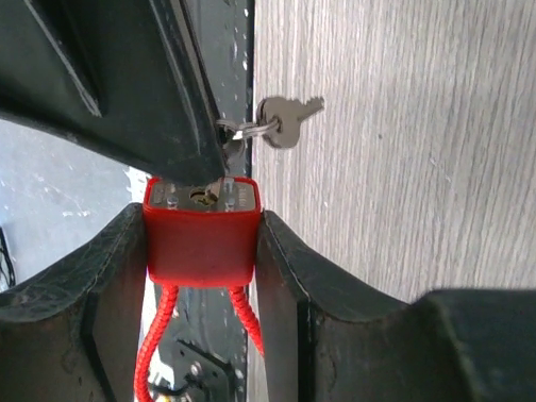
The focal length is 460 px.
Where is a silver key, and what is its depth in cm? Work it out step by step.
Location: (286, 111)
Edge pixels: (291, 99), (291, 147)
Span in the image = 147 - 99 = 48 px
Real span ≈ 1.3 cm
Depth = focal length * real span / span in the image = 460 * 1.3 / 48 = 12.5 cm
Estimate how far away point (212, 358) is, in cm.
41.2
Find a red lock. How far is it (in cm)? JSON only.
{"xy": [201, 219], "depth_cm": 12.8}
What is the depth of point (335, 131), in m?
0.272
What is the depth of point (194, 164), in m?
0.116
